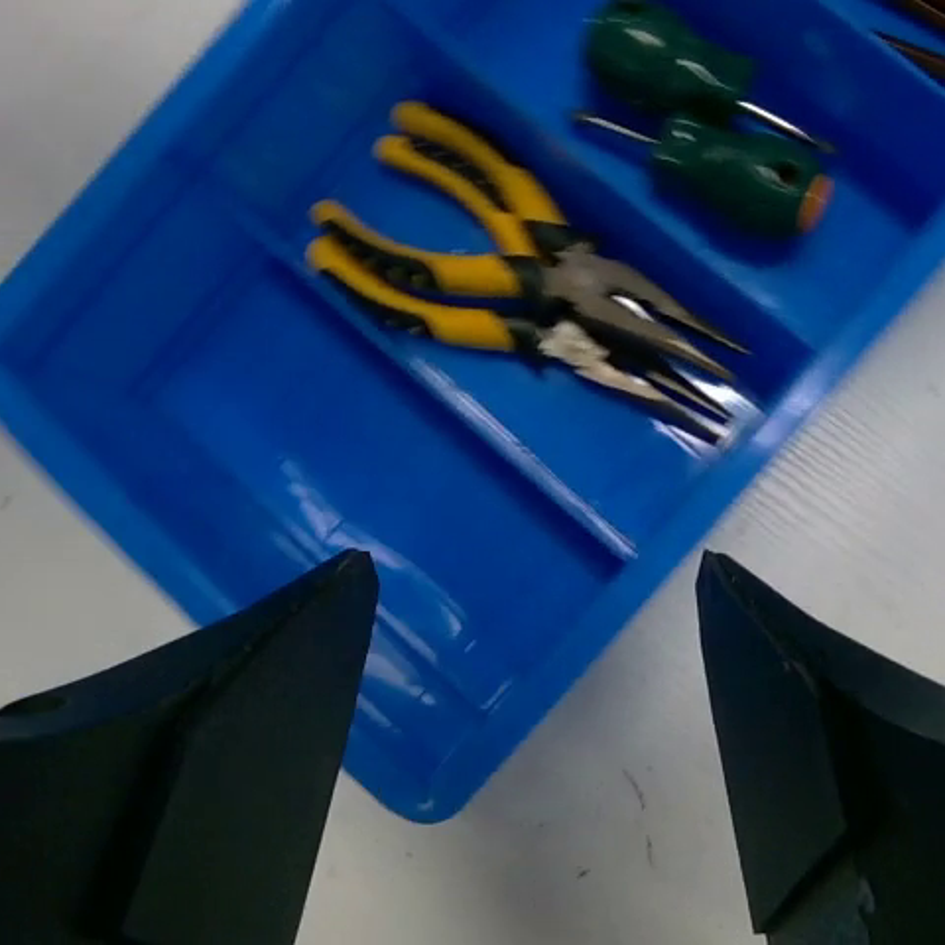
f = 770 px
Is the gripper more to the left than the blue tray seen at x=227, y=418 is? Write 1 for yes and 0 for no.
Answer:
0
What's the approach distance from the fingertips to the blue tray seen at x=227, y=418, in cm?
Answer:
12.4 cm.
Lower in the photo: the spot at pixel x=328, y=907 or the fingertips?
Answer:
The spot at pixel x=328, y=907.
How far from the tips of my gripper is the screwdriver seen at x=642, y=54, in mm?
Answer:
198 mm.
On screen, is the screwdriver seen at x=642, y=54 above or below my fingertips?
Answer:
Above.
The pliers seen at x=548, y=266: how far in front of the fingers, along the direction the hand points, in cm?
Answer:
14.2 cm.
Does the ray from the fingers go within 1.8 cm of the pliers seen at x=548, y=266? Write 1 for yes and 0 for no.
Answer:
0
